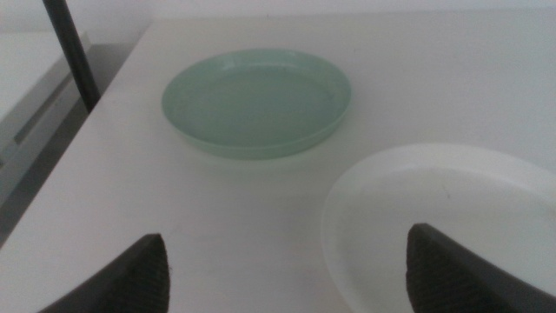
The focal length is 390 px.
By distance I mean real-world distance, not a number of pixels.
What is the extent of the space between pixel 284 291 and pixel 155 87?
303mm

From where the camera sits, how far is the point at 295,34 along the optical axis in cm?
55.2

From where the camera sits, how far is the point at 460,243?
0.267 meters

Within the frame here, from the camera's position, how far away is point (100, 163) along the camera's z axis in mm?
353

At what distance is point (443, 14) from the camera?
58.6 centimetres

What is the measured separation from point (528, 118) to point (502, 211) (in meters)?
0.135

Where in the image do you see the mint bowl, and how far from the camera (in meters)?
[256, 103], 0.412 meters

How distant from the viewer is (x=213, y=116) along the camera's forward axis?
0.399 metres

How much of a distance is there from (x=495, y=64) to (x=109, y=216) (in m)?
0.438

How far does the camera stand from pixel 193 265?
10.43 inches

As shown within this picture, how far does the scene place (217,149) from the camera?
0.345m

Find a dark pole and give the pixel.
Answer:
(74,52)

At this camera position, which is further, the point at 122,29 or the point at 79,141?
the point at 122,29

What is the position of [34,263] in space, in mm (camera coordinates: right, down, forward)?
(-168, 74, 273)

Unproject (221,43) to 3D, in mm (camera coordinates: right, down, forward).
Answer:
(-76, -154, 538)

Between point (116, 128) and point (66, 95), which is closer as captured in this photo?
point (116, 128)

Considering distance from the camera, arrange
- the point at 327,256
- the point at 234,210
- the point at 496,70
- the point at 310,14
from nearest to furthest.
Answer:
the point at 327,256 → the point at 234,210 → the point at 496,70 → the point at 310,14

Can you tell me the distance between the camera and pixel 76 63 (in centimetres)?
40.1

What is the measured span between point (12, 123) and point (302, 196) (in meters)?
0.322

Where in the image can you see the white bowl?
[443,227]
